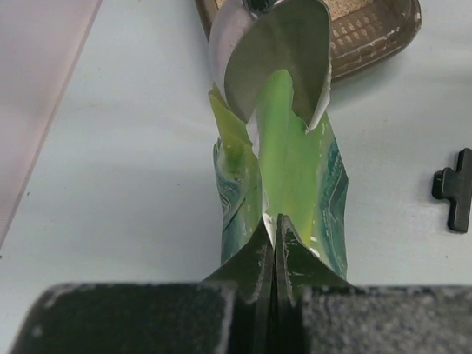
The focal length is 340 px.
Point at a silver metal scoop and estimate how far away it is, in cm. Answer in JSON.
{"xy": [250, 47], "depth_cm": 18.1}
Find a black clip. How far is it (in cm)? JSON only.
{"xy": [453, 186], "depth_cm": 39.1}
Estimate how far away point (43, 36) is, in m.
0.50
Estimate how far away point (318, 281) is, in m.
0.08
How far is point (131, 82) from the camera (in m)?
0.52
